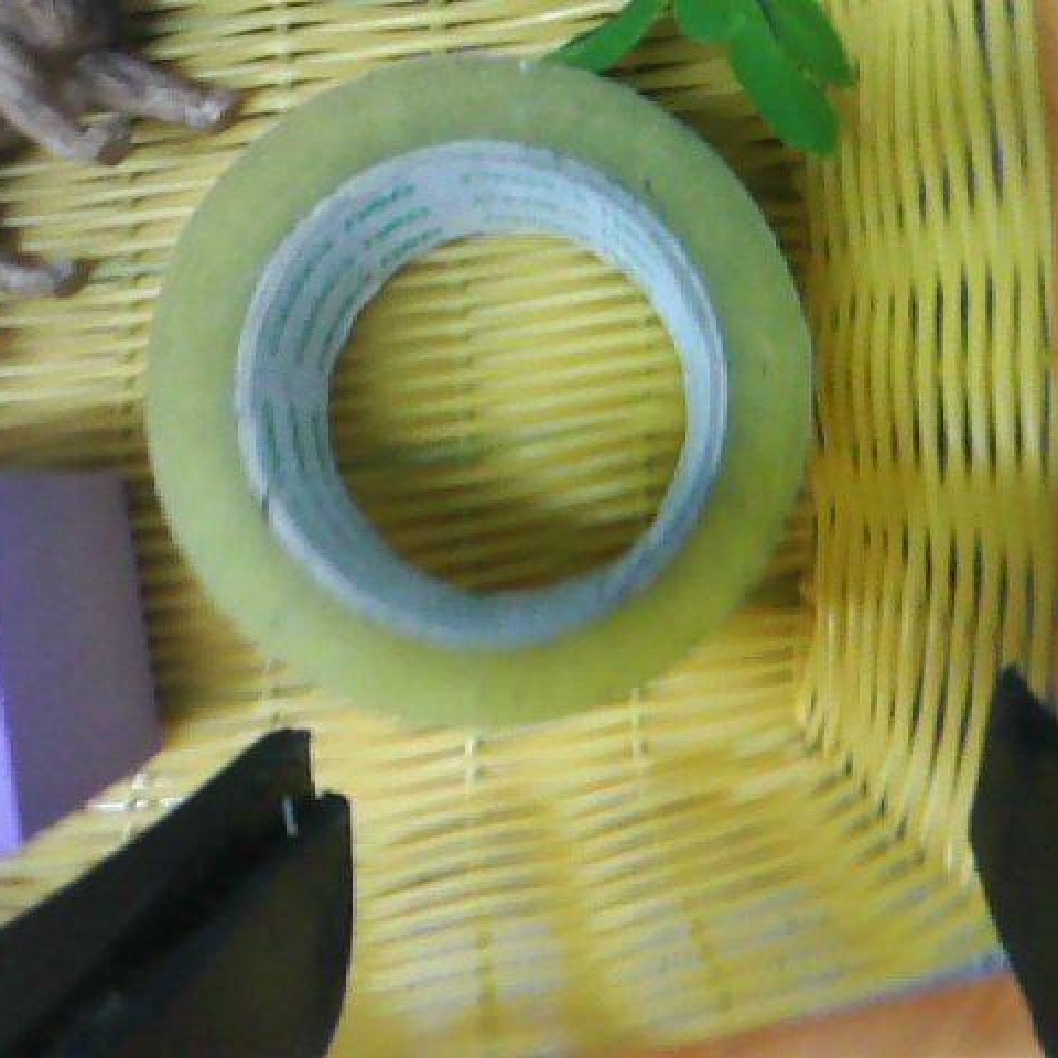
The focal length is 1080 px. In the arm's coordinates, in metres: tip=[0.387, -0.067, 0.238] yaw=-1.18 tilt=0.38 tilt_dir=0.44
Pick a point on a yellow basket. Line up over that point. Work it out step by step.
Yellow basket: at (730, 849)
Where the gripper would land: (664, 699)
Error right in the picture ≈ 0.012 m
Error up in the picture ≈ -0.033 m
Picture right, in the arm's axes = (cos(yaw), sin(yaw)) = (cos(-1.18), sin(-1.18)) = (0.381, -0.925)
Picture up, in the arm's axes = (-sin(yaw), cos(yaw)) = (0.925, 0.381)
Move = error right × picture right + error up × picture up = 0.012 × (0.381, -0.925) + (-0.033) × (0.925, 0.381) = (-0.026, -0.024) m
New position = tip + move = (0.387, -0.067) + (-0.026, -0.024) = (0.361, -0.091) m
Distance to move = √((-0.026)² + (-0.024)²) = 0.035 m
Already lined up (within 0.02 m)? 0.035 ≥ 0.02, so no
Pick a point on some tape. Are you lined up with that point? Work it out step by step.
Tape: at (422, 155)
Where the gripper would land: (664, 699)
Error right in the picture ≈ -0.037 m
Error up in the picture ≈ 0.093 m
Picture right, in the arm's axes = (cos(yaw), sin(yaw)) = (cos(-1.18), sin(-1.18)) = (0.381, -0.925)
Picture up, in the arm's axes = (-sin(yaw), cos(yaw)) = (0.925, 0.381)
Move = error right × picture right + error up × picture up = -0.037 × (0.381, -0.925) + 0.093 × (0.925, 0.381) = (0.072, 0.070) m
New position = tip + move = (0.387, -0.067) + (0.072, 0.070) = (0.459, 0.003) m
Distance to move = √(0.072² + 0.070²) = 0.100 m
Lined up (within 0.02 m)? 0.100 ≥ 0.02, so no
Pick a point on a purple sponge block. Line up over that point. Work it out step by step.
Purple sponge block: at (45, 693)
Where the gripper would land: (664, 699)
Error right in the picture ≈ -0.104 m
Error up in the picture ≈ 0.004 m
Picture right, in the arm's axes = (cos(yaw), sin(yaw)) = (cos(-1.18), sin(-1.18)) = (0.381, -0.925)
Picture up, in the arm's axes = (-sin(yaw), cos(yaw)) = (0.925, 0.381)
Move = error right × picture right + error up × picture up = -0.104 × (0.381, -0.925) + 0.004 × (0.925, 0.381) = (-0.036, 0.098) m
New position = tip + move = (0.387, -0.067) + (-0.036, 0.098) = (0.351, 0.031) m
Distance to move = √((-0.036)² + 0.098²) = 0.104 m
Already lined up (within 0.02 m)? 0.104 ≥ 0.02, so no
